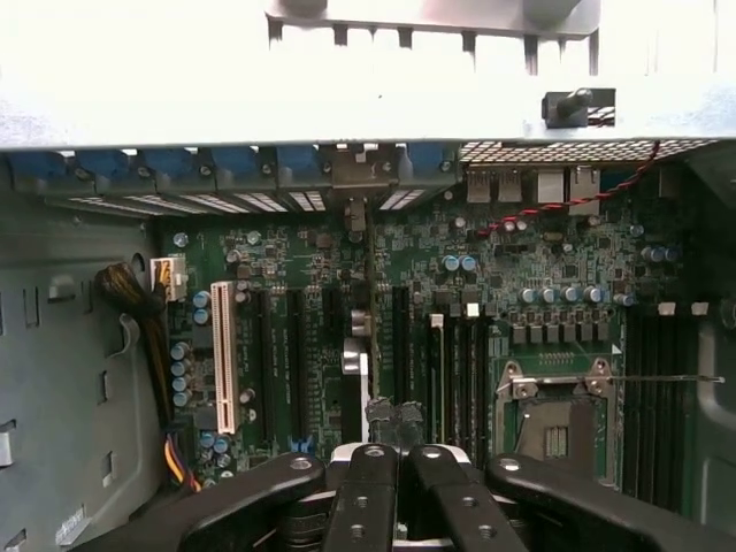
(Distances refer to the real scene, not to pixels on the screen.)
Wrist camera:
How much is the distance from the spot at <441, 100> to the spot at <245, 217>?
0.171m
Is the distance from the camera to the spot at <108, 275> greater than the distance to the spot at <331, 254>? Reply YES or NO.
NO
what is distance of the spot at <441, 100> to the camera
0.114m
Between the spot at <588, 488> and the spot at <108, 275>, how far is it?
0.193m
